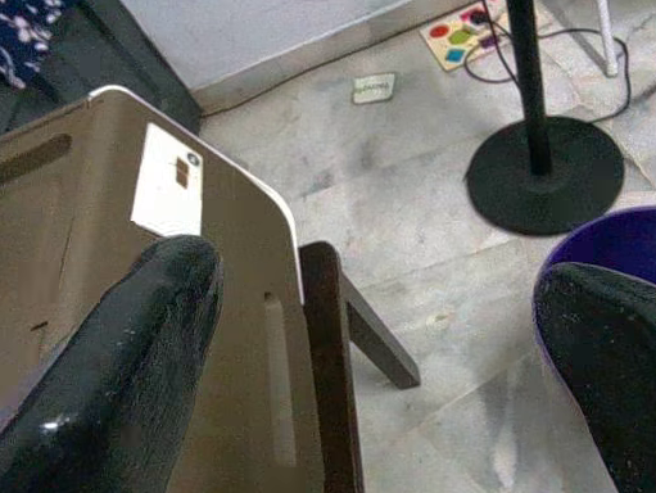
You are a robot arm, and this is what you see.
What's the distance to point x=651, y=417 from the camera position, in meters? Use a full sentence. Seen from the camera, point x=651, y=417 lies at a depth of 0.068 meters.
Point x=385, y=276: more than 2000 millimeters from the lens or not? no
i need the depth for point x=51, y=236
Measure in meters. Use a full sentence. Measured from the camera, point x=51, y=236 is 0.319 meters away.
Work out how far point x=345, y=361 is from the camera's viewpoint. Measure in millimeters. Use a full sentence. The z-distance from the camera to point x=345, y=361 is 514 millimeters.
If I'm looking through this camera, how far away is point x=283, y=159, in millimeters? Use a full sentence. Point x=283, y=159 sits 1299 millimeters from the camera.
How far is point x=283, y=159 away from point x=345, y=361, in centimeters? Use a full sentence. Going straight from point x=283, y=159 to point x=345, y=361 covers 86.0 centimeters.
